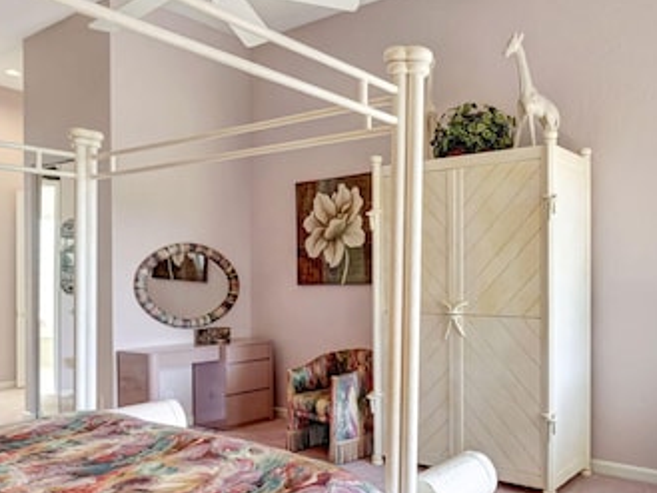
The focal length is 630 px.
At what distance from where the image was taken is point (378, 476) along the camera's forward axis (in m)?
3.65

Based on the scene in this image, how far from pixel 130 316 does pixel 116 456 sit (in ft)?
11.1

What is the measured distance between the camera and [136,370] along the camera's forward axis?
4.76 meters

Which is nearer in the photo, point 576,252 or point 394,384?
point 394,384

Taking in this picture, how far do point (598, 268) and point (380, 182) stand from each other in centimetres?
142

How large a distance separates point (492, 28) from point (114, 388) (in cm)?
367

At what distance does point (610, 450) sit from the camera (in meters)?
3.43

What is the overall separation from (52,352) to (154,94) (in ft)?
7.36

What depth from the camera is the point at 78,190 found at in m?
2.82

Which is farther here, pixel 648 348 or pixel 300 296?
pixel 300 296

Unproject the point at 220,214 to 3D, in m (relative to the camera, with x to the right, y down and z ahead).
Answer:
(-0.85, -0.25, 5.54)

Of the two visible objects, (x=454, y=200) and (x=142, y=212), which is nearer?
(x=454, y=200)

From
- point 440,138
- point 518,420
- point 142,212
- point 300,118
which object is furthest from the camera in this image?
point 142,212

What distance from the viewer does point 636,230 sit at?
3373mm

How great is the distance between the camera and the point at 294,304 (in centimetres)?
529

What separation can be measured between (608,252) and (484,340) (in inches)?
35.4

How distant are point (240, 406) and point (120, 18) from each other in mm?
4030

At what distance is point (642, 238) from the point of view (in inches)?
132

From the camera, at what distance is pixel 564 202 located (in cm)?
327

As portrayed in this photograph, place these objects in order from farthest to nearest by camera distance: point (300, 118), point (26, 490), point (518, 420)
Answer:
1. point (518, 420)
2. point (300, 118)
3. point (26, 490)

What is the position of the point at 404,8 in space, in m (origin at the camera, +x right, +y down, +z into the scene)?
(0.56, -1.68, 4.59)

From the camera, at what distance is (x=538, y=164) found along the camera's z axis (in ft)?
10.6

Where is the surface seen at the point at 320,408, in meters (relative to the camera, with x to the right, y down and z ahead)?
(-0.04, 1.04, 4.10)
